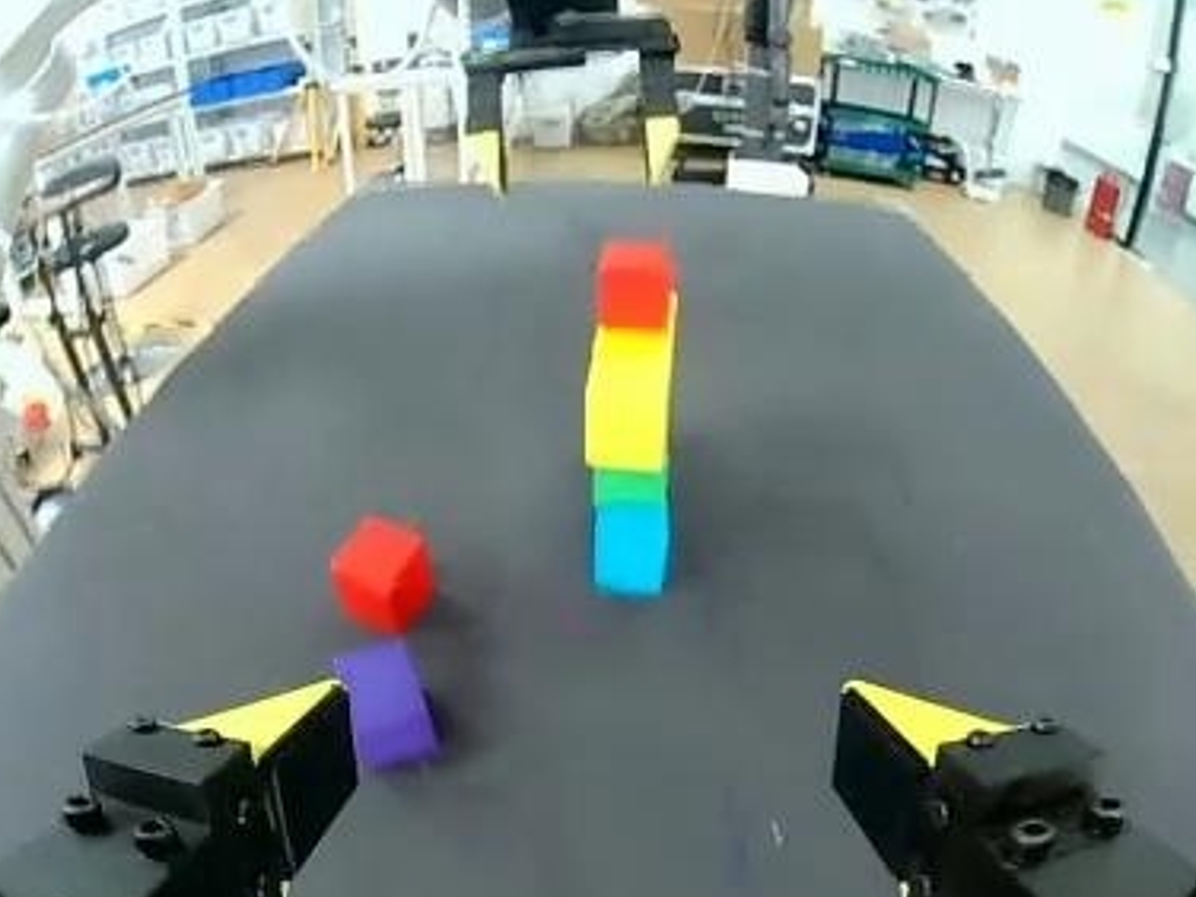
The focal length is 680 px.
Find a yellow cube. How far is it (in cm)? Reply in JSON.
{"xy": [631, 383], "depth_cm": 25.3}
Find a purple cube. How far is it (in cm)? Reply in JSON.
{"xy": [389, 704], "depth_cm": 20.8}
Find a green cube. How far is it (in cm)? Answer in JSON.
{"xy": [609, 481], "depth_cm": 27.4}
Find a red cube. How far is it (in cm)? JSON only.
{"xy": [383, 574], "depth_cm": 25.2}
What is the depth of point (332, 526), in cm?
31.3
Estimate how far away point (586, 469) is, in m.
0.353
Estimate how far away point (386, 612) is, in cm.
25.4
